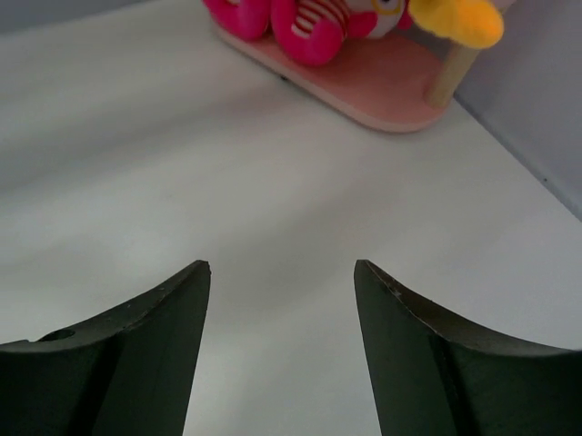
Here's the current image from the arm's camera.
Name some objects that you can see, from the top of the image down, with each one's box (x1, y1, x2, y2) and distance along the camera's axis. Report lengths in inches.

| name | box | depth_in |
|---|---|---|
| yellow plush toy | [408, 0, 504, 49] | 10.3 |
| pink plush toy | [271, 0, 412, 66] | 17.3 |
| pink wooden stand | [216, 26, 448, 133] | 18.9 |

